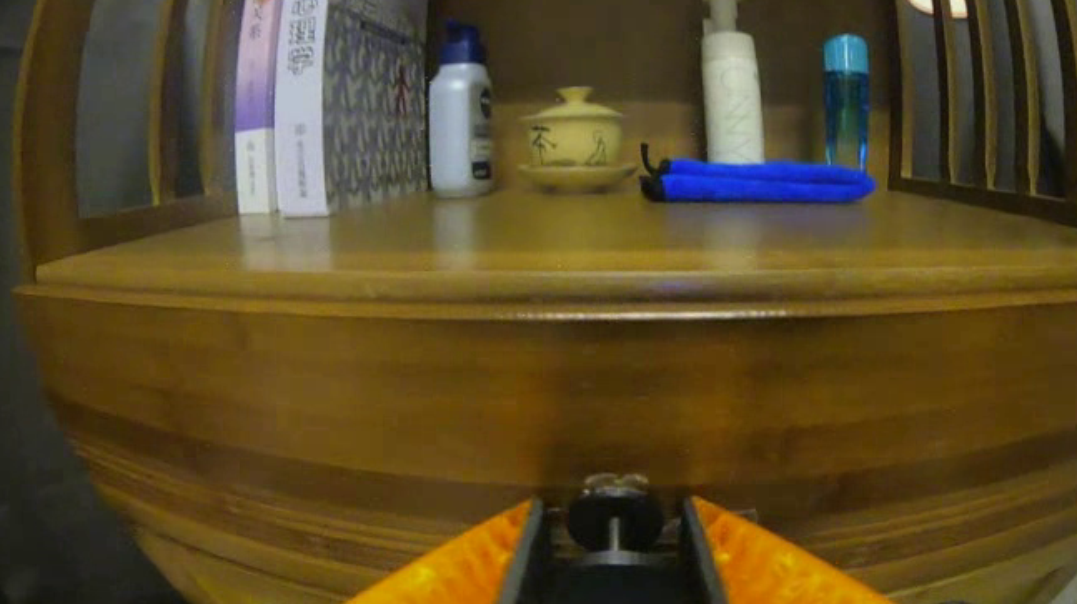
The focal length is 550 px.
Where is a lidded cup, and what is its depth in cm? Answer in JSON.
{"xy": [575, 133], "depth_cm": 34.7}
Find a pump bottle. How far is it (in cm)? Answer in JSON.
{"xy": [731, 75], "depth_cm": 37.2}
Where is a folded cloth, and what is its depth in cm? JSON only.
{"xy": [759, 182], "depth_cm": 31.2}
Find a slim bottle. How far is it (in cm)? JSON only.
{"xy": [846, 100], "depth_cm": 36.5}
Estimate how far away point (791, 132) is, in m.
0.464
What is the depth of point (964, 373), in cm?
13.5
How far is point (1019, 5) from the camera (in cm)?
23.7
